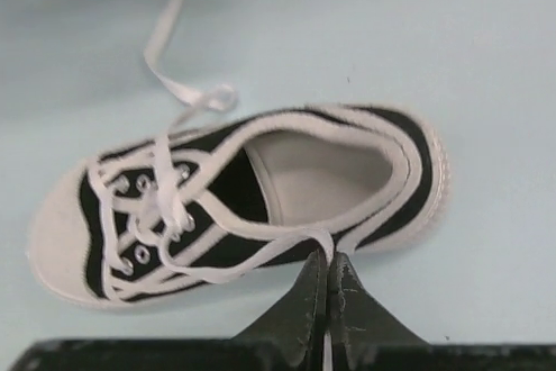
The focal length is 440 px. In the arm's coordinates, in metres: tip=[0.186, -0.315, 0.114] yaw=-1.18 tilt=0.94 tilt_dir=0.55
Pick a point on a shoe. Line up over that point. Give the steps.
Shoe: pixel (171, 213)
Going straight down, the gripper lands at: (370, 251)
Error right in the picture ≈ -0.073 m
Error up in the picture ≈ 0.020 m
Picture right, in the arm's axes = (cos(yaw), sin(yaw)) = (cos(-1.18), sin(-1.18)) = (0.381, -0.925)
Picture up, in the arm's axes = (-sin(yaw), cos(yaw)) = (0.925, 0.381)
Move = error right × picture right + error up × picture up = -0.073 × (0.381, -0.925) + 0.020 × (0.925, 0.381) = (-0.009, 0.075) m
Target = tip + move = (0.186, -0.315) + (-0.009, 0.075) = (0.177, -0.240) m
Length of the move = √((-0.009)² + 0.075²) = 0.076 m
Lined up before the move (within 0.02 m)? 0.076 ≥ 0.02, so no
